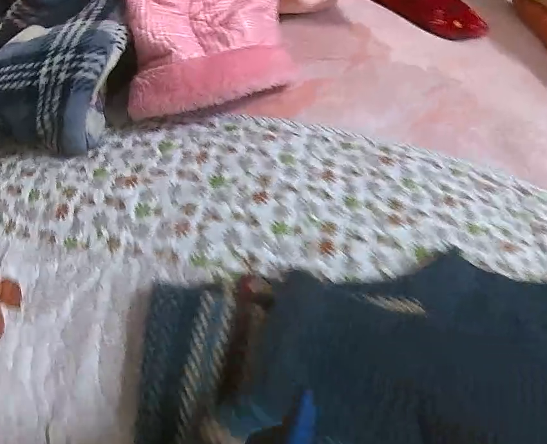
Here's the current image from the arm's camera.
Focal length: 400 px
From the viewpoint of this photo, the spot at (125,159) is 30.8 centimetres away.
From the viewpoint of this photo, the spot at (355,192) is 29.9 centimetres away.
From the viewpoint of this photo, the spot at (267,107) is 36.4 centimetres away.
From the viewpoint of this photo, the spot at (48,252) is 25.1 centimetres away.
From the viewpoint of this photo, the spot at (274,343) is 19.1 centimetres away.
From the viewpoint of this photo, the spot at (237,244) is 26.3 centimetres away.
